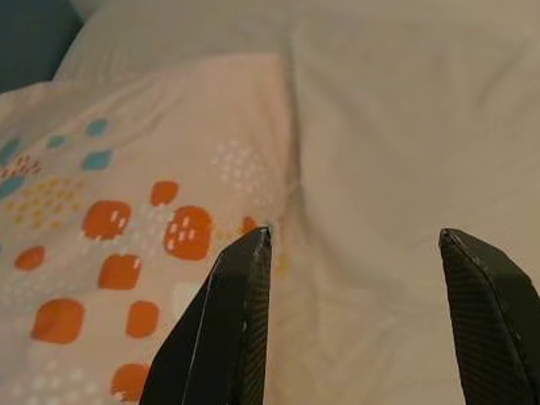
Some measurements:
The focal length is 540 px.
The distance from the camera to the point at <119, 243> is 38.0 centimeters.
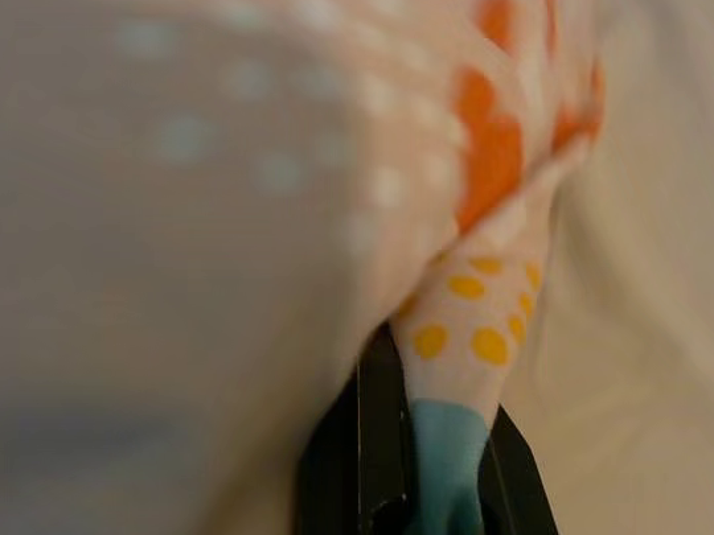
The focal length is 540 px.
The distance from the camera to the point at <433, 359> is 7.8 centimeters.
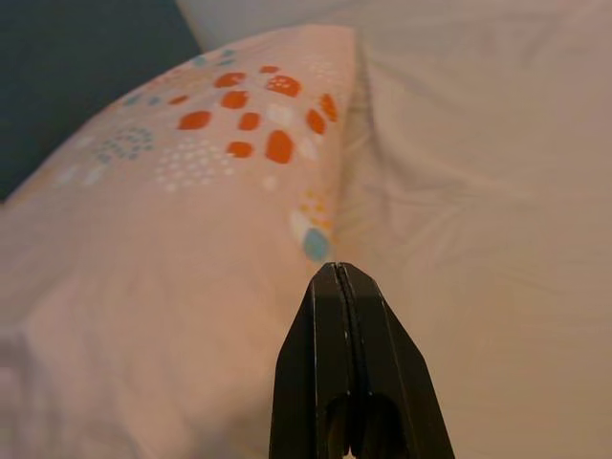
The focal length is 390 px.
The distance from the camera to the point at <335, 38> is 52.7 centimeters.
